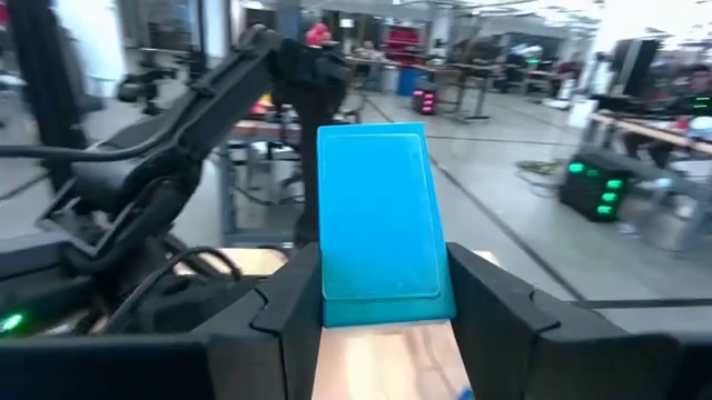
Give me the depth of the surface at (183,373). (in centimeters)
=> Roughly 3.5 cm from the viewpoint.
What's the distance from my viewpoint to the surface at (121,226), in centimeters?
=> About 25.5 cm.
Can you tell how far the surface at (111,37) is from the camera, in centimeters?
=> Estimated at 380.5 cm.
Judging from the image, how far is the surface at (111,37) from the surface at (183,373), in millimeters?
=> Somewhere around 4875 mm.
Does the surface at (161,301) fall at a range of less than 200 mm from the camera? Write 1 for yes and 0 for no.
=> 0
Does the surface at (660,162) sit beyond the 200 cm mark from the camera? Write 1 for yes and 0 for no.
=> 1
